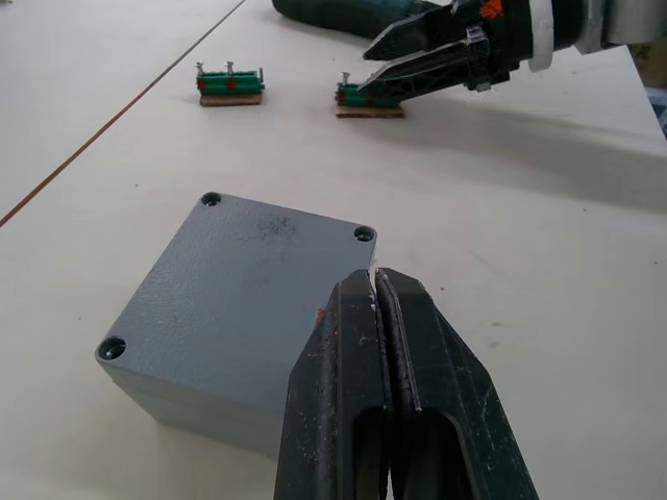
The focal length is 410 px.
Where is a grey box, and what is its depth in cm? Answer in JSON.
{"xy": [202, 348], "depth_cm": 12.1}
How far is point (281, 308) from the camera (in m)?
0.131
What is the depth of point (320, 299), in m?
0.134
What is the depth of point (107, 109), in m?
0.289
